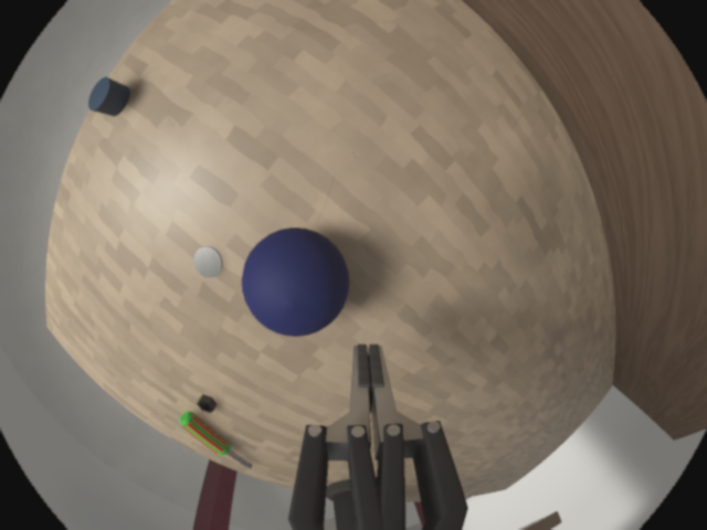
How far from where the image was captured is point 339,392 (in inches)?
8.66

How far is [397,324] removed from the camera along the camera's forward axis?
20.4 cm

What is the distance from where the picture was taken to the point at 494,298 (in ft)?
0.703

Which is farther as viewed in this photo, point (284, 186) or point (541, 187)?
point (541, 187)

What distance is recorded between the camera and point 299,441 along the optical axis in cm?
23.9

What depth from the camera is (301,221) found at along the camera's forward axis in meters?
0.168

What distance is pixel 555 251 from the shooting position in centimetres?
21.3

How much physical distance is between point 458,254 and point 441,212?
41 mm

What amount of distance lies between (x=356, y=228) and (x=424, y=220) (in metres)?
0.054

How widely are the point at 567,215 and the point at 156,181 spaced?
1.359 feet

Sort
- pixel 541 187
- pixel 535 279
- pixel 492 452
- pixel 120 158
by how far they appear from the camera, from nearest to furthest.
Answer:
1. pixel 120 158
2. pixel 541 187
3. pixel 535 279
4. pixel 492 452

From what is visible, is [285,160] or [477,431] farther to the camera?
[477,431]

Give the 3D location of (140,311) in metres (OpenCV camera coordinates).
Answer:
(-0.205, 0.045, 0.167)

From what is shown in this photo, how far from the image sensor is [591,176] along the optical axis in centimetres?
19.3

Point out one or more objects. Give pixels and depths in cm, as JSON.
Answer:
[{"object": "ball", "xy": [295, 282], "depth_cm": 11.3}, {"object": "screwdriver", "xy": [209, 437], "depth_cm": 20.1}, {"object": "coin", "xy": [208, 262], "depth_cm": 16.4}, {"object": "nut", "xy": [209, 401], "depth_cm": 19.6}]

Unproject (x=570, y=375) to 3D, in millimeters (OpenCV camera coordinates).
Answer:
(449, 230, 319)

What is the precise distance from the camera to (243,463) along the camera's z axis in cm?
22.6

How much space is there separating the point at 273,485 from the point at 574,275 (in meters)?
2.371
